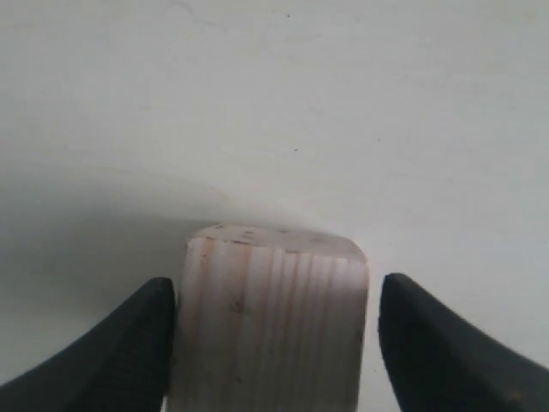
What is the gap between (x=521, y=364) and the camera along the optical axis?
0.075m

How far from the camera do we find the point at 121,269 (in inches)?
6.32

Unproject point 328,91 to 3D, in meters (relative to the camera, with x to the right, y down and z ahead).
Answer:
(0.020, -0.036, 0.153)

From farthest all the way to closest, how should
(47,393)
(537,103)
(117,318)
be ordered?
(537,103) → (117,318) → (47,393)

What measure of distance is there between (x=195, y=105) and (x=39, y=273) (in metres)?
0.088

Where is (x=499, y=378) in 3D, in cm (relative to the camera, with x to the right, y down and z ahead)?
(3.7, 3.1, 7.0)

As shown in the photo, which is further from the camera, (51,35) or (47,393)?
(51,35)

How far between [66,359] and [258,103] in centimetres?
10.6

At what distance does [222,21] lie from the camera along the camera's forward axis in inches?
6.16

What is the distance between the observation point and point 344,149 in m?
0.152

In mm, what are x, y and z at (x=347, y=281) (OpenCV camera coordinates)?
(18, 22, 104)

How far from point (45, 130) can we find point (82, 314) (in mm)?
71

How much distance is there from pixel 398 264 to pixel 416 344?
0.061 metres

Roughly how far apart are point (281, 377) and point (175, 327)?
30 millimetres

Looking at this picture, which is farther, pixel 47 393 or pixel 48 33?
pixel 48 33

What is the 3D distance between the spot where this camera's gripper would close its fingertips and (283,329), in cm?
1.5

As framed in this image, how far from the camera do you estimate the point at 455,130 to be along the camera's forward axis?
149 mm

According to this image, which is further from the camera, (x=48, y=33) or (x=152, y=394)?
(x=48, y=33)

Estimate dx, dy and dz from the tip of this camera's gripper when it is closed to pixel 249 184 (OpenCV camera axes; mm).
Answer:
(-10, -36, 35)

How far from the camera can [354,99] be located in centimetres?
15.2

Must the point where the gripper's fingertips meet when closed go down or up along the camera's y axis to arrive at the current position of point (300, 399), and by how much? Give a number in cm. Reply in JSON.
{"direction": "down", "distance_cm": 1.8}

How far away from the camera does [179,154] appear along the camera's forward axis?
158 mm

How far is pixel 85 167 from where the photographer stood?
0.161 m

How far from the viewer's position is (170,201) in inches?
6.23

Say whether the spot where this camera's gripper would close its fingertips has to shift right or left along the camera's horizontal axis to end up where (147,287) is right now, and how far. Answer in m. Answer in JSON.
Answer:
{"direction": "left", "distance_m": 0.033}

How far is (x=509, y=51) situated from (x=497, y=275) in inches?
3.05

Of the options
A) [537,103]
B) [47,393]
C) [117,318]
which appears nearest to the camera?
[47,393]
